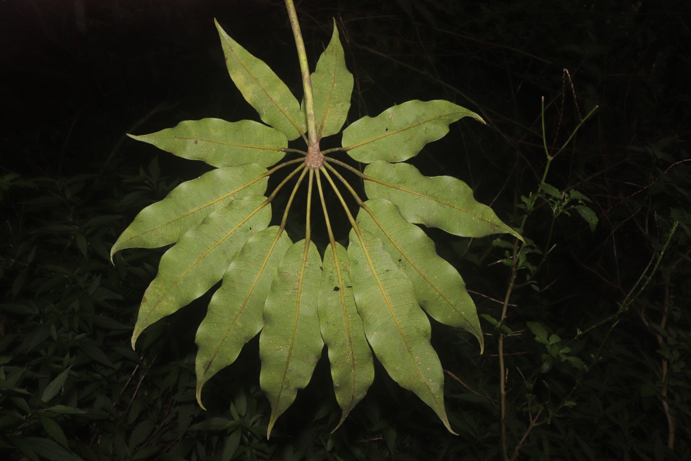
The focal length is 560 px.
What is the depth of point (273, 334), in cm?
43.7
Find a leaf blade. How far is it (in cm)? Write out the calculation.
Position in the image: (395, 321)
Edges: (353, 229), (452, 432)
Size in pixels = sqrt((452 - 353)^2 + (432 - 229)^2) = 226 px
Physical size ≈ 17.5 cm
Depth = focal length * physical size / size in pixels = 560 * 17.5 / 226 = 43.4 cm
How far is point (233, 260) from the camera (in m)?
0.448
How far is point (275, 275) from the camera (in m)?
0.459
